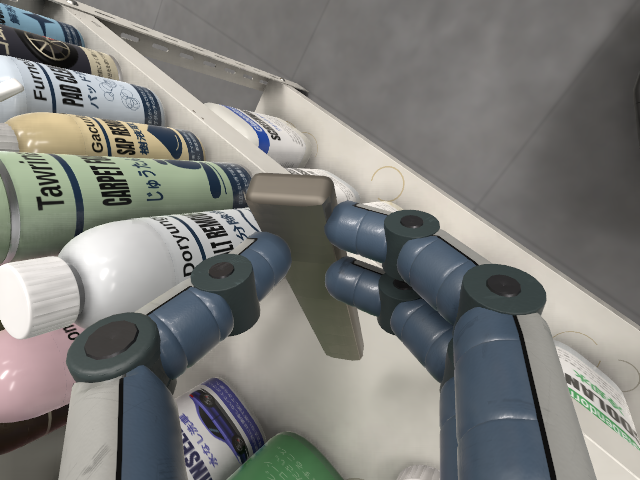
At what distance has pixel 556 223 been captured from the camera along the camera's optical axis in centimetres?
66.9

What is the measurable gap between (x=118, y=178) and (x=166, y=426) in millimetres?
195

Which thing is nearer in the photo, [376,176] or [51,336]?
[51,336]

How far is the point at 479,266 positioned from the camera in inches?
3.11

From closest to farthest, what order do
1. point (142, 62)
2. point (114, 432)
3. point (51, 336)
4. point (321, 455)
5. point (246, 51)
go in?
point (114, 432), point (51, 336), point (321, 455), point (142, 62), point (246, 51)

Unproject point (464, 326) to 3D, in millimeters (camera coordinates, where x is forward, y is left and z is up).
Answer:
(70, -26, -16)

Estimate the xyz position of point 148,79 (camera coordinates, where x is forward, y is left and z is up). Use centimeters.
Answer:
(38.0, 16.8, 15.7)

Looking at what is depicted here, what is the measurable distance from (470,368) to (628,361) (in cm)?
67.2

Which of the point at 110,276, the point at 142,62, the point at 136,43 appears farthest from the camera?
the point at 136,43

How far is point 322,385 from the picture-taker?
0.323m

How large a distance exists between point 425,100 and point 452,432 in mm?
766

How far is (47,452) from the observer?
1.680 feet

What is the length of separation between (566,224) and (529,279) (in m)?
0.700

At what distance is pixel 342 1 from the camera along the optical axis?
0.810 meters

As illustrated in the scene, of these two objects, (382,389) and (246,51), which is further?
(246,51)

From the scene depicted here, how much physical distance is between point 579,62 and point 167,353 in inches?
30.23

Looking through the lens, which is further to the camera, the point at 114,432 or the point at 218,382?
the point at 218,382

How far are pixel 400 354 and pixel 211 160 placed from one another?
231mm

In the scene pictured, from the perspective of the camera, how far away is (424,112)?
756 mm

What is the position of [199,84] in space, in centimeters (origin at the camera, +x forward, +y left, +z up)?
(104.2, 32.3, 41.6)

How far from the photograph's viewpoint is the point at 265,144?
0.649 meters

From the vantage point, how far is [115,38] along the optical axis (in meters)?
0.435

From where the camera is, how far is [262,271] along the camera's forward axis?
0.102 metres
